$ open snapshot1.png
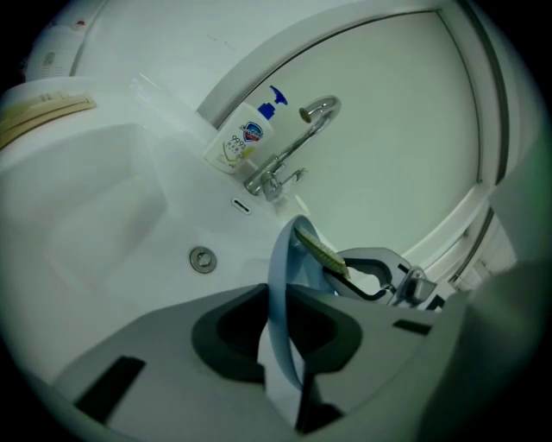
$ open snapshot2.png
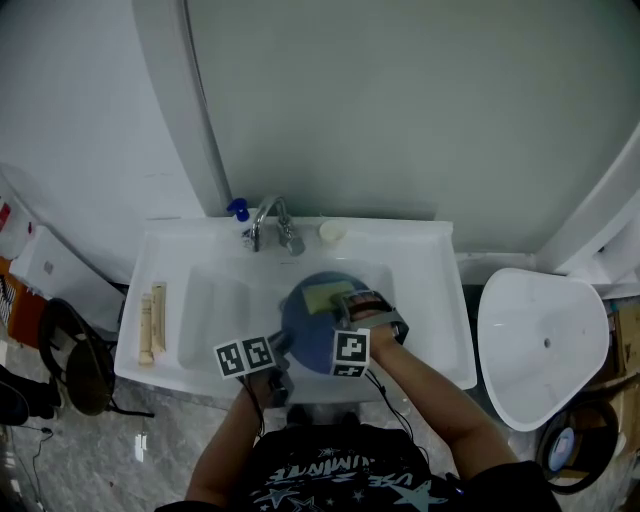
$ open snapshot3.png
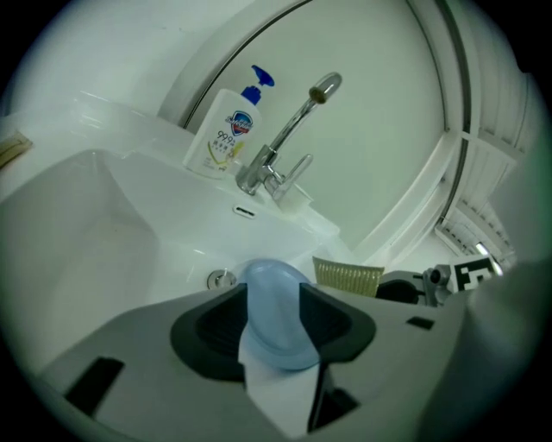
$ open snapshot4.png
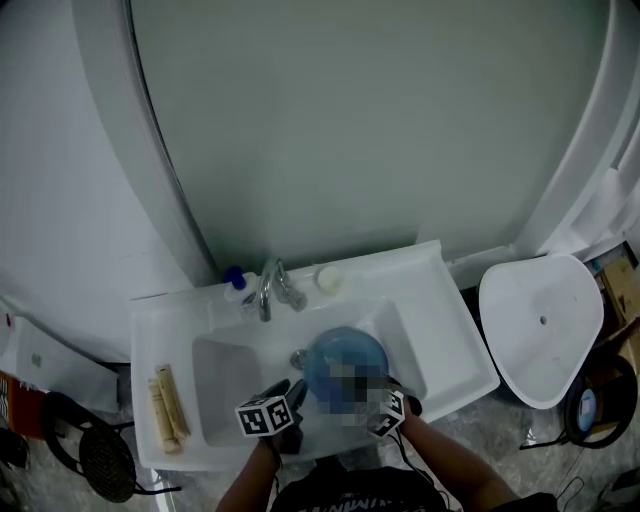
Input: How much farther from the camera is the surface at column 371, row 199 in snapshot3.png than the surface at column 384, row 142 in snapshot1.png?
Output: 39.0 centimetres
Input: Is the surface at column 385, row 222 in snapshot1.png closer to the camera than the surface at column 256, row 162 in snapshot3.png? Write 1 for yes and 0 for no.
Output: 0
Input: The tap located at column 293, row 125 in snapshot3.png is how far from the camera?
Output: About 21.6 centimetres
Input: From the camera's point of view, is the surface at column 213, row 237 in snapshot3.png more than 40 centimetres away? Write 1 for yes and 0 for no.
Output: 0
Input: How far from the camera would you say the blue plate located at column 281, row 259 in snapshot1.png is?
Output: About 10.6 centimetres
